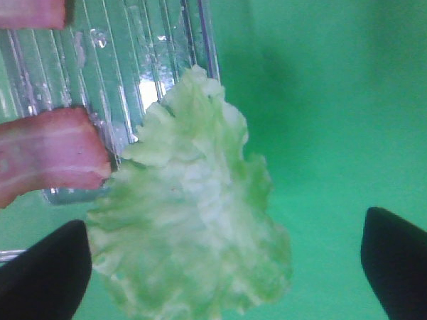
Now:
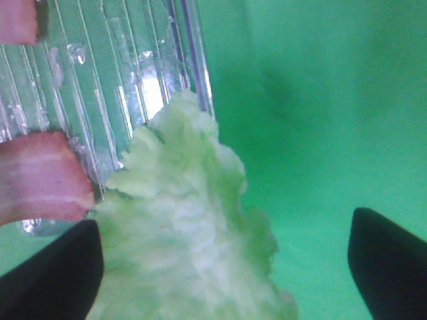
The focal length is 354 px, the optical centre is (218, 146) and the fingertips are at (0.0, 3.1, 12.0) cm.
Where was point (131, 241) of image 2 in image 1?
[144, 202]
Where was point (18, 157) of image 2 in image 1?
[43, 130]
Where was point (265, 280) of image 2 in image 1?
[262, 218]
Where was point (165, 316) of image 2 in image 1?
[176, 261]
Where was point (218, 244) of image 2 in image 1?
[223, 197]
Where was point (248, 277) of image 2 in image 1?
[248, 219]
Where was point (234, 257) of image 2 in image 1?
[236, 204]
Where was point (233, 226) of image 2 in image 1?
[235, 175]
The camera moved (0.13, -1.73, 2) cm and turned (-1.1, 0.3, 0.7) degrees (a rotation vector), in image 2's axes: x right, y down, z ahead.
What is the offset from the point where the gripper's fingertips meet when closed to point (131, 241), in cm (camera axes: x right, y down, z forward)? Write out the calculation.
In image 1: (144, 202)
Lens distortion: small
Without the rotation = (144, 202) rotated by (1.1, -0.3, -0.7) degrees = (143, 196)
Shift in y = 196 - 241 = -45 px
Pixels from centre = 196 - 146 = 50 px
Depth = (focal length * move down - pixels from centre * move ahead) / shift = (354 * (-1.73) - 50 * 2) / (-45) = (-612.42 - 100) / (-45) = -712.42 / (-45) = 15.8 cm
Right of the camera = (x - centre x) * depth / focal length = (131 - 218) * 15.8 / 354 = -3.9 cm
Down from the camera = (y - centre y) * depth / focal length = (241 - 146) * 15.8 / 354 = 4.2 cm
From the fingertips = (right, down, depth) - fingertips = (-3.9, 4.2, 15.8) - (0.0, 3.1, 12.0) = (-3.9, 1.1, 3.8) cm
Between the fingers? no
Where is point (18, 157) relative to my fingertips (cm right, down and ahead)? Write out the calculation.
In image 1: (43, 130)
Lens distortion: small
Without the rotation = (43, 130) rotated by (1.1, -0.3, -0.7) degrees = (40, 125)
Shift in y = 125 - 157 = -32 px
Pixels from centre = 125 - 146 = -21 px
Depth = (focal length * move down - pixels from centre * move ahead) / shift = (354 * (-1.73) - (-21) * 2) / (-32) = (-612.42 - (-42)) / (-32) = -570.42 / (-32) = 17.8 cm
Right of the camera ≈ -9.9 cm
Down from the camera ≈ 0.5 cm
From the fingertips = (right, down, depth) - fingertips = (-9.9, 0.5, 17.8) - (0.0, 3.1, 12.0) = (-9.9, -2.6, 5.8) cm
Between the fingers? no
